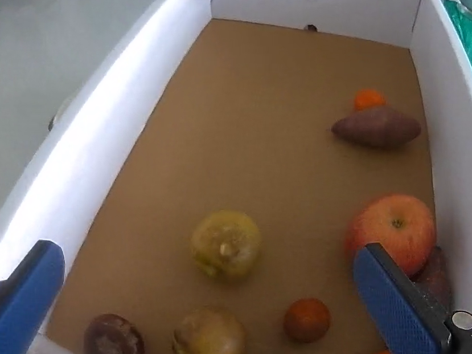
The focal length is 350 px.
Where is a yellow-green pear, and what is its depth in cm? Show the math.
Pixel: (226, 246)
Edges: (190, 237), (260, 251)
Apparent span = √((260 - 190)² + (251 - 237)²) = 71 px
Actual span ≈ 4.4 cm
Distance = focal length · actual span / apparent span = 350 · 4.4 / 71 = 21.7 cm
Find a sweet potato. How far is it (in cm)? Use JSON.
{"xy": [376, 129], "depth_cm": 27.1}
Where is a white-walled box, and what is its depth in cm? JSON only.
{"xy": [468, 85], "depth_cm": 21.3}
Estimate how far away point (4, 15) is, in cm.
188.5
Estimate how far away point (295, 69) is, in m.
0.36
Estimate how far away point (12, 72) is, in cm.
146.0
